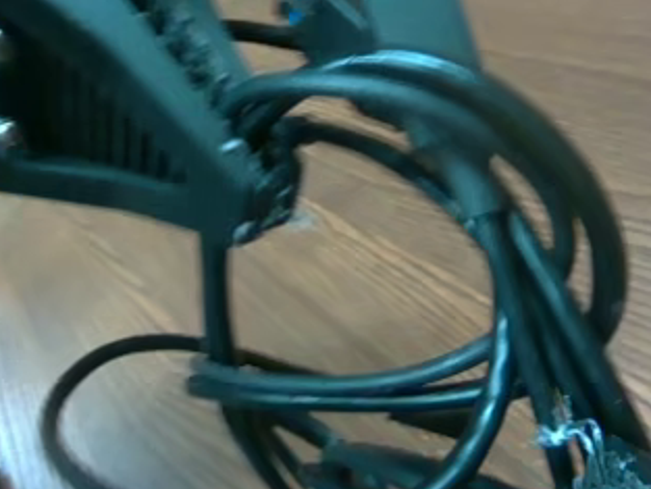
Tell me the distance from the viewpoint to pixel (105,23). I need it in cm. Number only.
11.5
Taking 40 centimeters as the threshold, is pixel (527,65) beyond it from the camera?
Yes
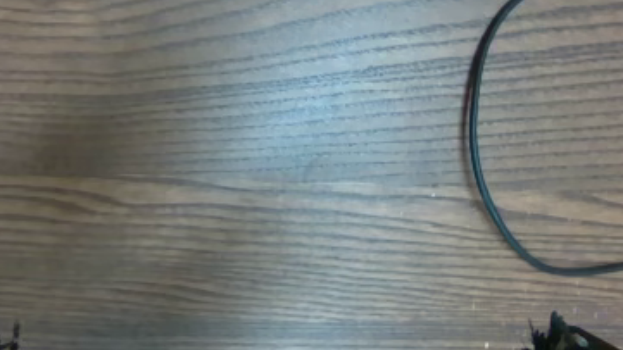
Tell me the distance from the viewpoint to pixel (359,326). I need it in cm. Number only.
30.0
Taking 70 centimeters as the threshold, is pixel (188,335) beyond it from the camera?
No
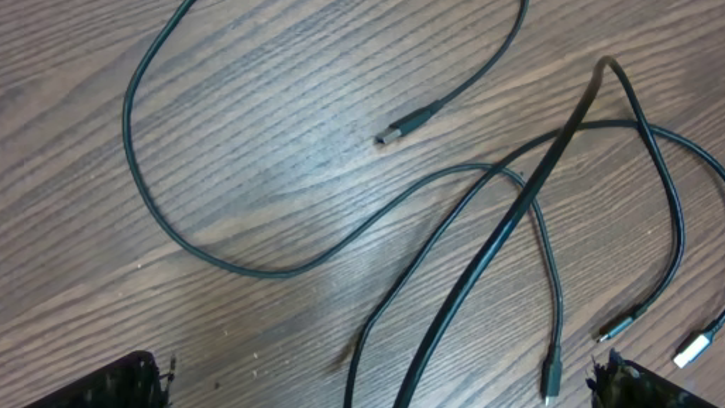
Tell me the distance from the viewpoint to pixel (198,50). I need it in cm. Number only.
28.8
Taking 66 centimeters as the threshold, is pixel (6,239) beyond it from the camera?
No
